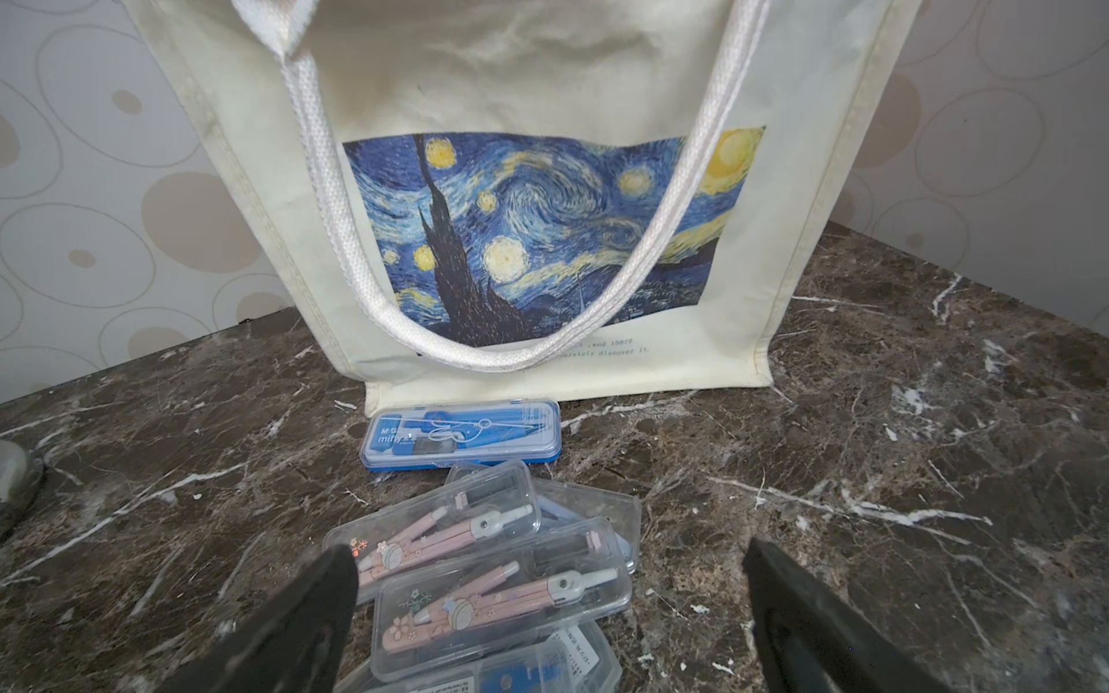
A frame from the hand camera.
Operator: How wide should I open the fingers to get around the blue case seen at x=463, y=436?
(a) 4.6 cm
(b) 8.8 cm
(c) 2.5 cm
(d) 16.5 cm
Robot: (a)
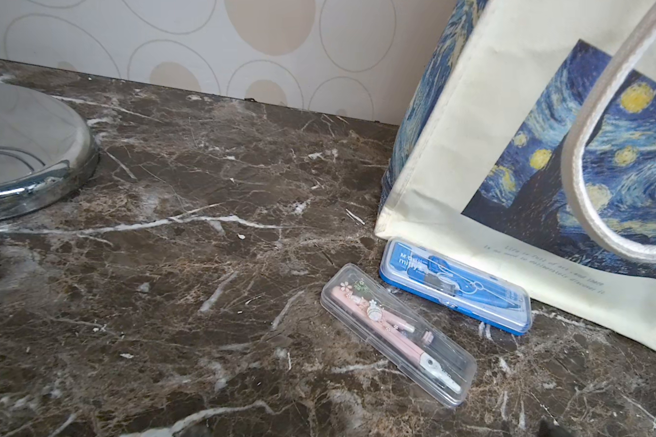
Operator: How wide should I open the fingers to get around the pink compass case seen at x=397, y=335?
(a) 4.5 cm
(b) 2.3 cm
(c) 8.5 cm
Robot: (a)
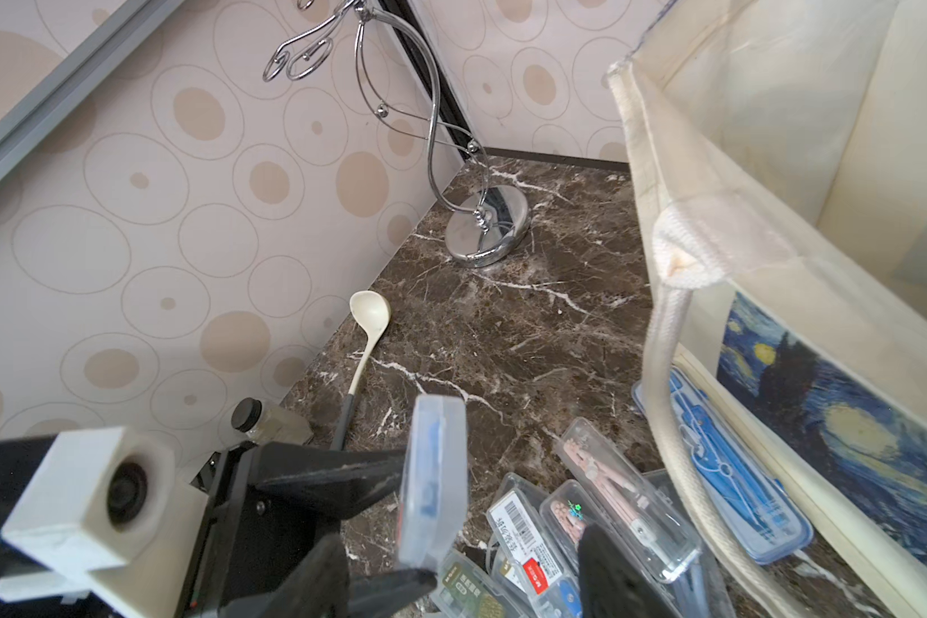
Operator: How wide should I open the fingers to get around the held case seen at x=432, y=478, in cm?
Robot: 2.1 cm
